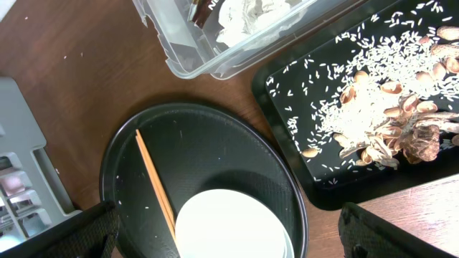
Operator: How far left or right of the fingertips is the round black tray at pixel column 211, row 154? Answer in centimeters. Format: JSON Use signs: + is right.
Robot: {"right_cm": -2.6}
Operator: What left/right and up/down correction puts the white plate at pixel column 228, row 228 dead ahead of the jaws? Answer in centimeters. Format: JSON Positive means right and down.
Robot: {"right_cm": 0.0, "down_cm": 21.6}
Operator: How much reach is still needed along the approach axis to get level with the white plate at pixel column 228, row 228? Answer in centimeters. Format: JSON
Robot: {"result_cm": 18.9}
